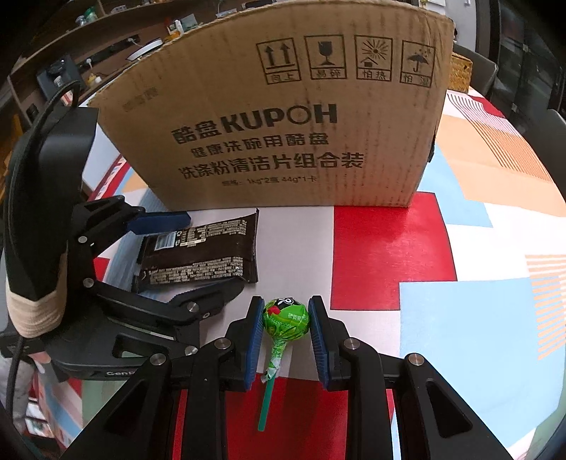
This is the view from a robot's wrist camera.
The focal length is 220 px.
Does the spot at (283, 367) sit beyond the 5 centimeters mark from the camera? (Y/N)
Y.

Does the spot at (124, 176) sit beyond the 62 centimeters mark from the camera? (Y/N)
N.

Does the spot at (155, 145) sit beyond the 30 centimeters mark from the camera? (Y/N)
N.

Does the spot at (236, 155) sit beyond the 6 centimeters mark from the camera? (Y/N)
Y.

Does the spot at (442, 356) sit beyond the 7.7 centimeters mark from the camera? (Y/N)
Y.

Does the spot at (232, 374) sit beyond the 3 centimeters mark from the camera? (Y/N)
Y.

